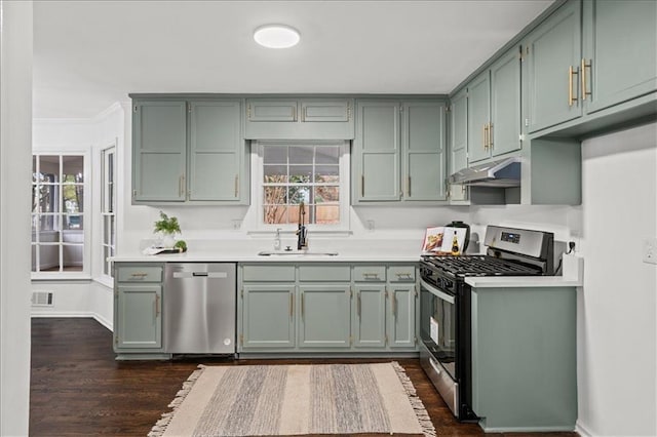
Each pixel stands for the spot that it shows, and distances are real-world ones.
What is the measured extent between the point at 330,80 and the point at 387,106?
697 mm

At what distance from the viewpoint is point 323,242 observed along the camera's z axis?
434 cm

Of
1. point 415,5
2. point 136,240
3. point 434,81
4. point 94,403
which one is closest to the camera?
point 415,5

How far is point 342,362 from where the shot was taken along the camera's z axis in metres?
3.67

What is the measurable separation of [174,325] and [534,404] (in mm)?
2805

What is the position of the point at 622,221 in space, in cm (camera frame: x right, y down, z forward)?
(151, 1, 220)

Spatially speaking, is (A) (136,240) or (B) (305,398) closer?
(B) (305,398)

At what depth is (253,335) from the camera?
12.2 ft

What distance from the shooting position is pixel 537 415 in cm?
256

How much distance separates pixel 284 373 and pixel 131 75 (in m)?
2.72

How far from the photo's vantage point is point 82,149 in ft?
16.9

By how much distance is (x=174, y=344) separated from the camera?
3684 mm

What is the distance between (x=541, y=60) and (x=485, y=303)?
1447 mm

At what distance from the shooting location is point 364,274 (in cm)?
375

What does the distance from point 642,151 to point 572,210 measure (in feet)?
2.02

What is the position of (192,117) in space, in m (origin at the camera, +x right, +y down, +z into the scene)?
(-1.27, -0.95, 4.00)

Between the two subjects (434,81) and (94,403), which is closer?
(94,403)

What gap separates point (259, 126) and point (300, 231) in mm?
1067

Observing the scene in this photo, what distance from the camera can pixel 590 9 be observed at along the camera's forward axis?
1.98 meters

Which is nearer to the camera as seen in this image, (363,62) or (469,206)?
(363,62)

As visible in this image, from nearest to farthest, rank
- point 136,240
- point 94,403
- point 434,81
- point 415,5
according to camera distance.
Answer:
point 415,5 → point 94,403 → point 434,81 → point 136,240

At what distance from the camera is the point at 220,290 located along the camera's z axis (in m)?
3.69

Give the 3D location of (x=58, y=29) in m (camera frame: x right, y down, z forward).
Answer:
(-1.68, -1.18, 2.65)
